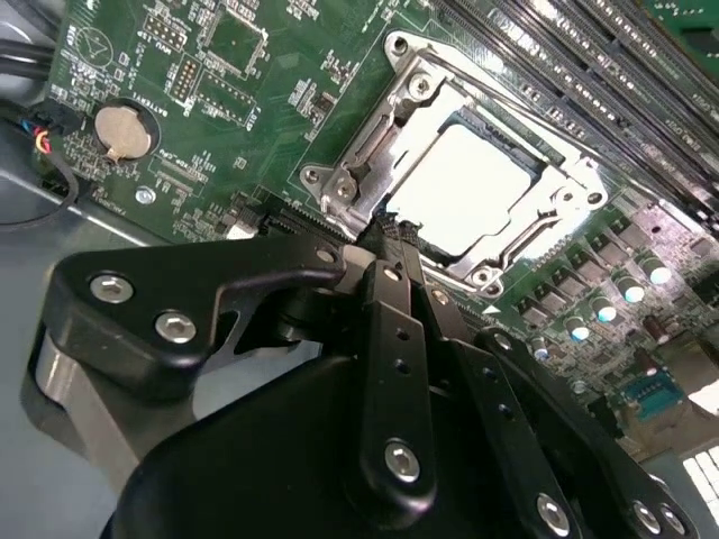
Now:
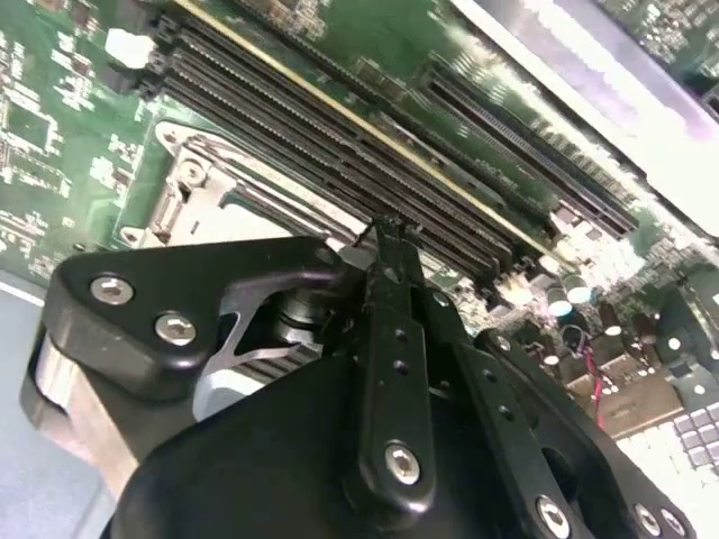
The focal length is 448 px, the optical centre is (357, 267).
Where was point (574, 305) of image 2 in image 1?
out of view
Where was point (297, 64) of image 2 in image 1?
out of view
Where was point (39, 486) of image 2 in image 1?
hidden
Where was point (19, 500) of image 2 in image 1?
hidden
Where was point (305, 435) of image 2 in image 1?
on the gripper
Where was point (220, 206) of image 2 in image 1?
[440, 130]
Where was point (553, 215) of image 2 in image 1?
out of view
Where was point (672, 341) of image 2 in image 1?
out of view
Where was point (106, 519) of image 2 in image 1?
hidden
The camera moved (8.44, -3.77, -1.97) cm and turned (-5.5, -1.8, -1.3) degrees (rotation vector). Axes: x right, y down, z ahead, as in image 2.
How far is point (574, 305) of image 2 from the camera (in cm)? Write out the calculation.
Same point in image 1: out of view, so can't triangulate
Depth by eye ~ 18.7 cm
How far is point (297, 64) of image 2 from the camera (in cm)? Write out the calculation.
Same point in image 1: out of view, so can't triangulate
Depth by eye ~ 13.1 cm
